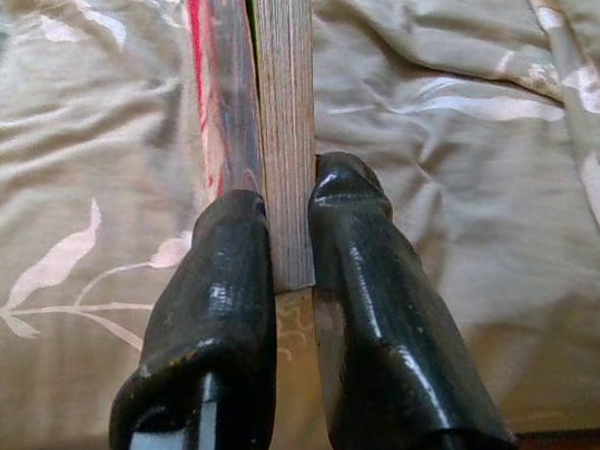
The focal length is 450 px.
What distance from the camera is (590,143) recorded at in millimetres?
273

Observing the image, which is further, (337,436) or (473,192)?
(473,192)

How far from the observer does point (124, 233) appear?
25.2 centimetres

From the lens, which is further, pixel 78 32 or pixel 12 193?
pixel 78 32

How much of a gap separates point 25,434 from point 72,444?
0.03m

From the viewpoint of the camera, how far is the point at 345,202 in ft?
0.26

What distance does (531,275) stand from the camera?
255mm

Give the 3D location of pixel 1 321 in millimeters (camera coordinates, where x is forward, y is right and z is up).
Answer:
(234, -162, -52)

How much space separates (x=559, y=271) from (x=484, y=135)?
91mm

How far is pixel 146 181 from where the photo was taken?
0.867ft

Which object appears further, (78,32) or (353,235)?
(78,32)

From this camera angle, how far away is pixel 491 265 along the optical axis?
0.26 meters

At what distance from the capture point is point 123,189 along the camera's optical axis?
0.26 meters

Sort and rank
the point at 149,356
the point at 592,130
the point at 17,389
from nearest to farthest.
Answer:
the point at 149,356, the point at 17,389, the point at 592,130

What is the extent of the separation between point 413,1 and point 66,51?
245 mm

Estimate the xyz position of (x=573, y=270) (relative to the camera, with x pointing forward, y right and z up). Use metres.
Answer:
(0.254, 0.150, -0.025)

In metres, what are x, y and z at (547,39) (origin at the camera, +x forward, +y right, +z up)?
(0.311, 0.165, 0.124)

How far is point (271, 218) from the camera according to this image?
80 millimetres

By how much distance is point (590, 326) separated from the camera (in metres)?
0.25

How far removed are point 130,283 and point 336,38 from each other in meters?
0.21

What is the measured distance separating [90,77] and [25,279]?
0.14 meters

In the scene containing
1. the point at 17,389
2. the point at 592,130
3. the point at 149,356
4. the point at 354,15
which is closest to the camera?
the point at 149,356
